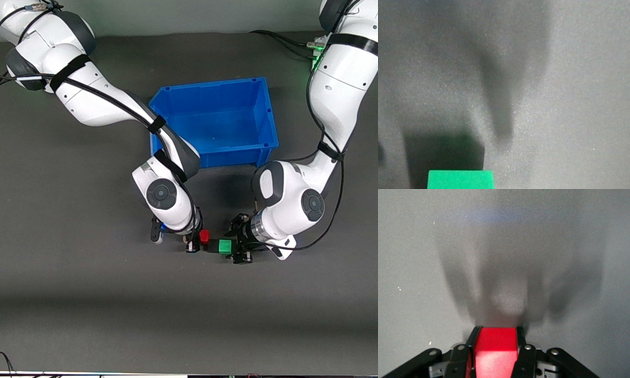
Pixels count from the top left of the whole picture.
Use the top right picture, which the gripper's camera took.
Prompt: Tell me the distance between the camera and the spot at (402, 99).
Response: 5.2 inches

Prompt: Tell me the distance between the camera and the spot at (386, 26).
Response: 4.4 inches

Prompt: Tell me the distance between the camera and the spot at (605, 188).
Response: 7.9 inches

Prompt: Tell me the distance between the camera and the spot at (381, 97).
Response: 5.1 inches

